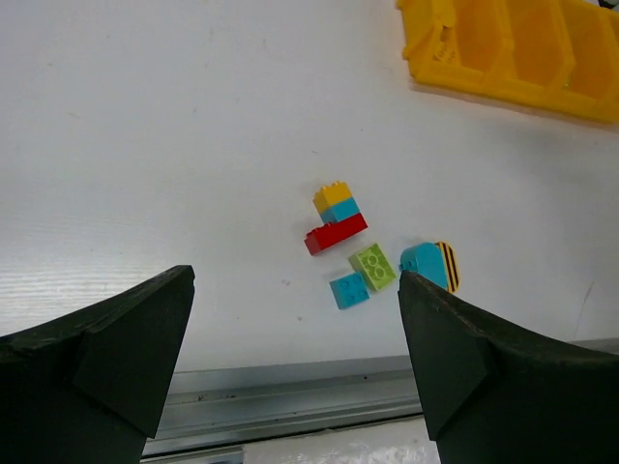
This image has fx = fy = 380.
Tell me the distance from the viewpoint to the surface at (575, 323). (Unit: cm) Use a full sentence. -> The surface at (575, 323) lies at roughly 54.0cm from the camera.
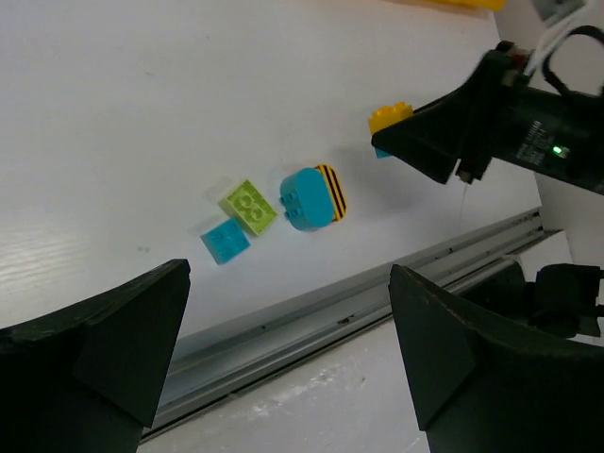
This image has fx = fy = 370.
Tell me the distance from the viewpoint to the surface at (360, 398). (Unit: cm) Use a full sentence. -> The surface at (360, 398) lies at roughly 40.7cm from the camera.
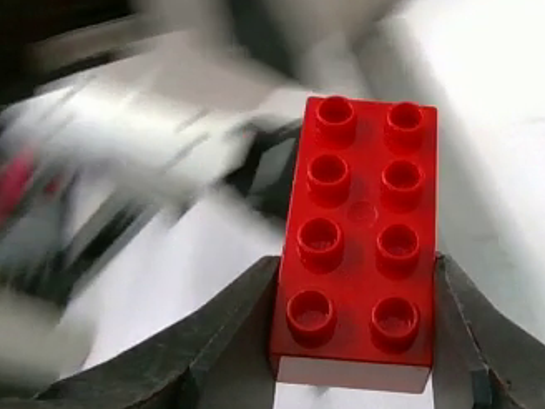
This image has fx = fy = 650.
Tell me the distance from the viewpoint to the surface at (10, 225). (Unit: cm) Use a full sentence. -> The surface at (10, 225) lies at roughly 150.4cm from the camera.
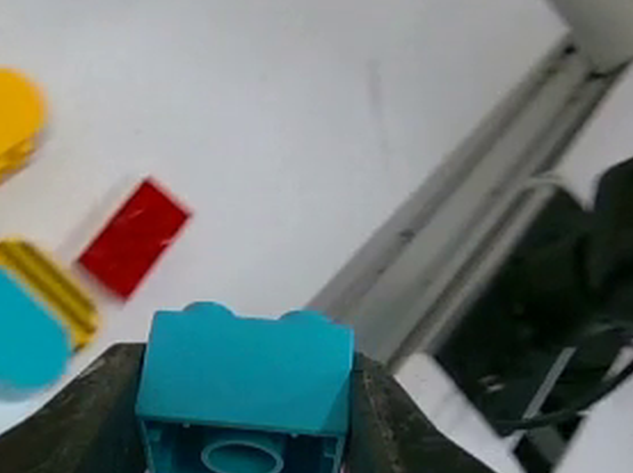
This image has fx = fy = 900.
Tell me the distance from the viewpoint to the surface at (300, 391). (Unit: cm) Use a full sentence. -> The surface at (300, 391) lies at roughly 13.0cm from the camera.
